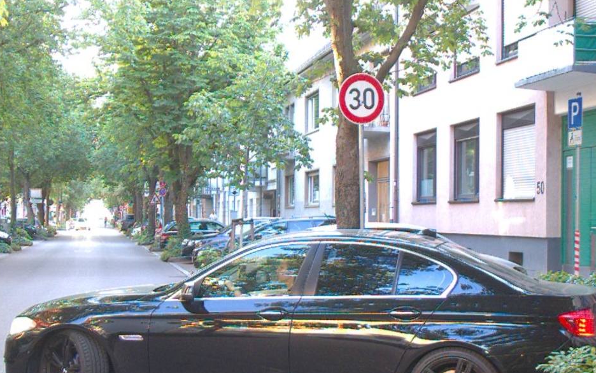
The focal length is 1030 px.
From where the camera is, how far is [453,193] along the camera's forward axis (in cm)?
2728

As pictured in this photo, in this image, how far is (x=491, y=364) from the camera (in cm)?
721

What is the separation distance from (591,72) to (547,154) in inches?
114

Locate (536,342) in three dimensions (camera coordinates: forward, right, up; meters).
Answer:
(7.29, 1.67, -1.04)

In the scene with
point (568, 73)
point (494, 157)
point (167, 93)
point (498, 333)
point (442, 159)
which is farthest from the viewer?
point (167, 93)

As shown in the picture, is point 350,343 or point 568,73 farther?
point 568,73

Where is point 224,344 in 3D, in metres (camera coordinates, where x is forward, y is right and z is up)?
(7.60, -0.55, -1.12)

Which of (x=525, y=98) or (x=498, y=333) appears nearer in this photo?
(x=498, y=333)

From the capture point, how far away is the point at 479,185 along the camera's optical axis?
25.9 meters

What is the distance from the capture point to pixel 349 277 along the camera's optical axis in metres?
8.13

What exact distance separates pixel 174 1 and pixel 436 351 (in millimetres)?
29348

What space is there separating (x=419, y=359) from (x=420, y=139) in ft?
75.2

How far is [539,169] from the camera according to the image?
2183cm

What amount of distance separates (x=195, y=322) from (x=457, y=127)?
66.4 feet

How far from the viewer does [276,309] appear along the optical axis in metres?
7.64

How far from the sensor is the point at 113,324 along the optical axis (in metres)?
7.80

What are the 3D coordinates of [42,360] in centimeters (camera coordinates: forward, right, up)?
(821, -207, -134)

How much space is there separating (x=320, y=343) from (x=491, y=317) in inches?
48.7

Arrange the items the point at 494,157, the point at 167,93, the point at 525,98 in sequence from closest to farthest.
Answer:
1. the point at 525,98
2. the point at 494,157
3. the point at 167,93

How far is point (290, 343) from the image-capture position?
7.55 meters

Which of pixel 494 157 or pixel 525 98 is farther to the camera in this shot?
pixel 494 157

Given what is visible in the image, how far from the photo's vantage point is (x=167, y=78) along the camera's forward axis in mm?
37878

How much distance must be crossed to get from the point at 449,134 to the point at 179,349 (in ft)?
66.9
